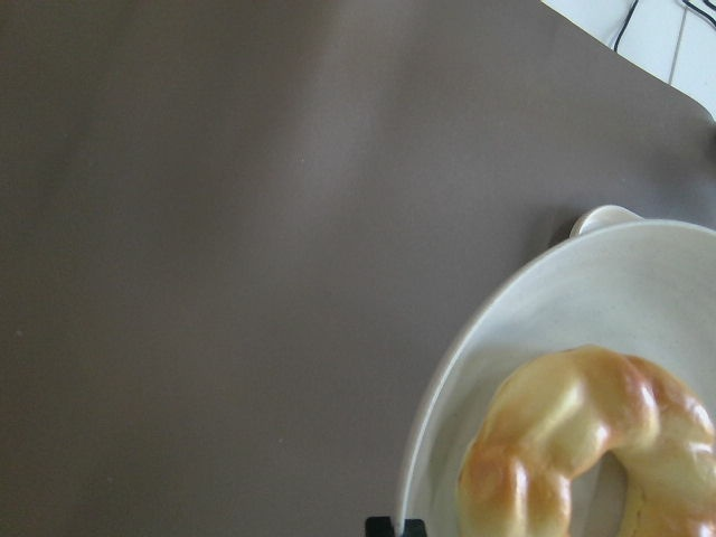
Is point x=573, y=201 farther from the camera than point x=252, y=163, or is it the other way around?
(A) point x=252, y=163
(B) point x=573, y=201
B
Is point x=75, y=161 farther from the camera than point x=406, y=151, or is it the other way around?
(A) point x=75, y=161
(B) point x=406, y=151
B
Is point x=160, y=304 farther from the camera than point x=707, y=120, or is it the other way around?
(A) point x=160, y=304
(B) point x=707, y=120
B
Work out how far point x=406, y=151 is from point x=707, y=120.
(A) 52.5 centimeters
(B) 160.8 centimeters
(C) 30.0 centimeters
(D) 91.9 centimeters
C
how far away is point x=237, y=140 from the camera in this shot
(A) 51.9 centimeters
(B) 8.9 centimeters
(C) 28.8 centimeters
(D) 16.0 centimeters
C
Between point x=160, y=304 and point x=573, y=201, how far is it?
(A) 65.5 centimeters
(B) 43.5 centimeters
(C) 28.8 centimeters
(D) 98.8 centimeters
C
